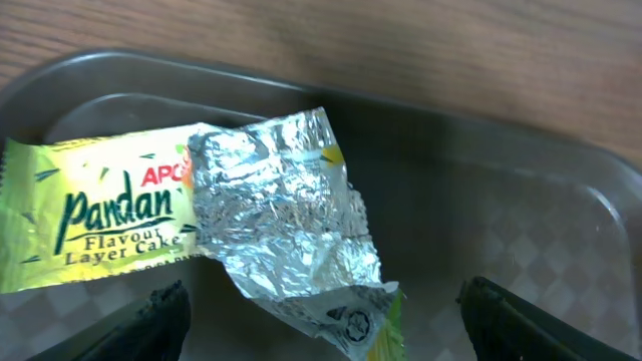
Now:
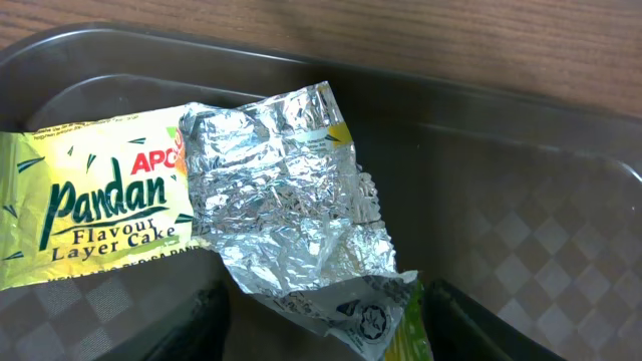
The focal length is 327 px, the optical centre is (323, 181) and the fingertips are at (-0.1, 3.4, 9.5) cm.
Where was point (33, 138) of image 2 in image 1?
[51, 151]
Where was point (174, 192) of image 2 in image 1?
[179, 203]
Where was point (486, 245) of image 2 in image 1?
[464, 259]
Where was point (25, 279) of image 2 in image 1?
[40, 281]
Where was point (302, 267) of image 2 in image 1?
[296, 276]
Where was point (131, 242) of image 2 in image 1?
[139, 249]
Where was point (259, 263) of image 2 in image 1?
[257, 271]
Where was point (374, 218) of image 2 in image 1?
[362, 232]
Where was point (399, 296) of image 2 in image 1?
[382, 304]
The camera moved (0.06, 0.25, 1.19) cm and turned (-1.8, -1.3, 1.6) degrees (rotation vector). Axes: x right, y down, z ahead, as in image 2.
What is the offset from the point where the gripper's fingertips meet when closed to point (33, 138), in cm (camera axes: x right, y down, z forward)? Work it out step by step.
In image 1: (51, 151)
Lens distortion: small
Without the rotation = (51, 151) rotated by (1.8, 1.3, -1.6) degrees = (62, 149)
Parallax in x = 62 - 33 = 29 px
Pixels from centre = 62 - 323 = -261 px
Depth = (focal length * move right - pixels from centre * move ahead) / parallax = (327 * 0.06 - (-261) * 1.19) / 29 = (19.62 - (-310.59)) / 29 = 330.21 / 29 = 11.4 cm
Right of the camera ≈ -10.3 cm
Down from the camera ≈ -1.5 cm
From the fingertips = (right, down, depth) - fingertips = (-10.3, -1.5, 11.4) - (-0.1, 3.4, 9.5) = (-10.2, -4.9, 1.9) cm
Between the fingers? no
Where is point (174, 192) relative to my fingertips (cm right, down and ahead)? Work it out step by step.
In image 1: (179, 203)
Lens distortion: small
Without the rotation = (179, 203) rotated by (1.8, 1.3, -1.6) degrees = (189, 196)
Parallax in x = 189 - 174 = 15 px
Pixels from centre = 189 - 323 = -134 px
Depth = (focal length * move right - pixels from centre * move ahead) / parallax = (327 * 0.06 - (-134) * 1.19) / 15 = (19.62 - (-159.46)) / 15 = 179.08 / 15 = 11.9 cm
Right of the camera = (x - centre x) * depth / focal length = (174 - 323) * 11.9 / 327 = -5.4 cm
Down from the camera = (y - centre y) * depth / focal length = (192 - 181) * 11.9 / 327 = 0.4 cm
From the fingertips = (right, down, depth) - fingertips = (-5.4, 0.4, 11.9) - (-0.1, 3.4, 9.5) = (-5.3, -3.0, 2.4) cm
Between the fingers? no
